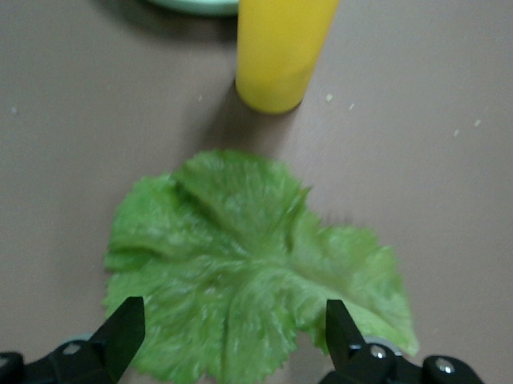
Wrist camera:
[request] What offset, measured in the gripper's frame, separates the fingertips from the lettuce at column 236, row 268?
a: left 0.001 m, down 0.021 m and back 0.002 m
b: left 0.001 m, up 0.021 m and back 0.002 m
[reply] b
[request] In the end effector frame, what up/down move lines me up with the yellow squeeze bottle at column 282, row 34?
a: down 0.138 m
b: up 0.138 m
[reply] b
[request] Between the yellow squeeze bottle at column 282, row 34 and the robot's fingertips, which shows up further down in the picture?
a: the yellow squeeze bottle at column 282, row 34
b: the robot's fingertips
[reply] b
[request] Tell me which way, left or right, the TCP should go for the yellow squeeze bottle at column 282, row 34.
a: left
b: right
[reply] b
